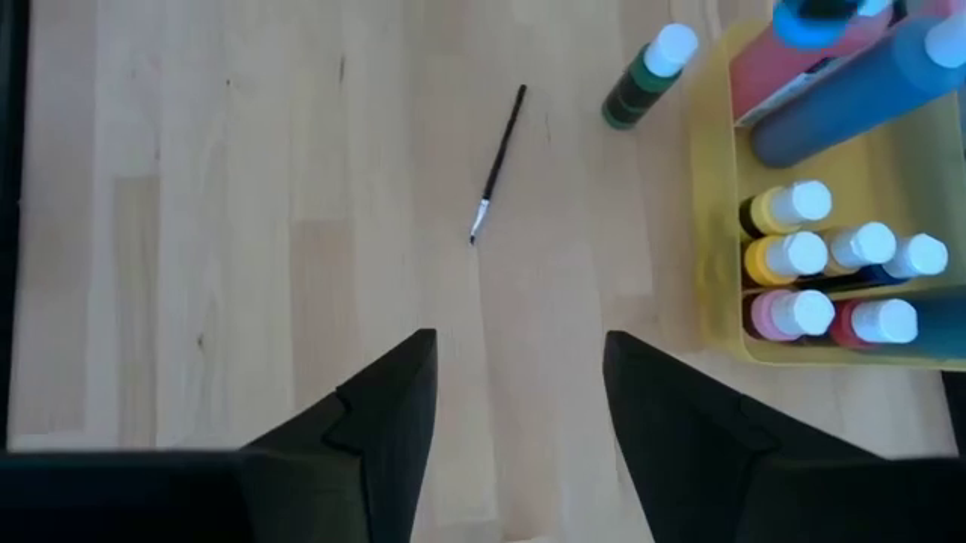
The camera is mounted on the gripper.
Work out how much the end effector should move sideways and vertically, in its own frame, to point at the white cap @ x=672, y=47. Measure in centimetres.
right 11.3 cm, then up 7.9 cm
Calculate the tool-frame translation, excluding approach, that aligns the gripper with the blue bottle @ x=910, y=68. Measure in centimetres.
right 24.2 cm, then up 6.5 cm
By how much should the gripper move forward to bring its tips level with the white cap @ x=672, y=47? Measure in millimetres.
250 mm
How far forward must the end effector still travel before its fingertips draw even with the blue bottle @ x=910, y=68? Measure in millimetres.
214 mm
